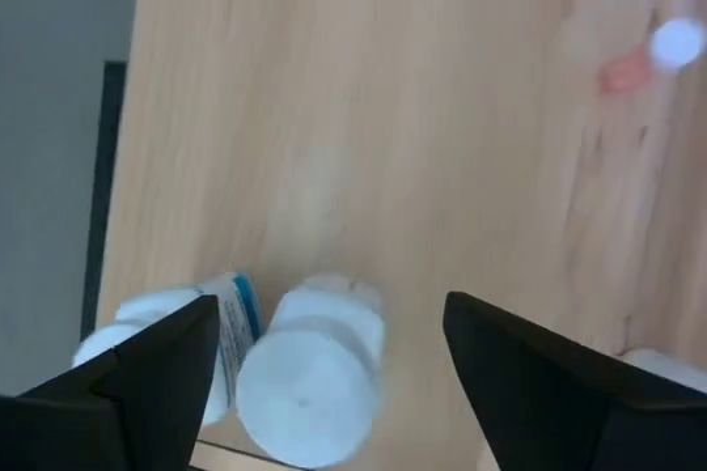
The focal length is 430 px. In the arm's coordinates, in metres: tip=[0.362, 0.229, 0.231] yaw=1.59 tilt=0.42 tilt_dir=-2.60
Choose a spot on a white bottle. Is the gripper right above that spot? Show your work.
White bottle: at (309, 377)
Spot straight below the gripper: (341, 301)
Gap right in the picture ≈ -0.006 m
Gap up in the picture ≈ -0.018 m
Picture right, in the arm's axes = (cos(yaw), sin(yaw)) = (cos(1.59), sin(1.59)) = (-0.019, 1.000)
Picture up, in the arm's axes = (-sin(yaw), cos(yaw)) = (-1.000, -0.019)
Move = gap right × picture right + gap up × picture up = -0.006 × (-0.019, 1.000) + (-0.018) × (-1.000, -0.019) = (0.018, -0.006) m
Target = tip + move = (0.362, 0.229) + (0.018, -0.006) = (0.380, 0.223) m
Distance to move = √(0.018² + (-0.006)²) = 0.019 m
Lined up (within 0.02 m)? 0.019 < 0.02, so yes
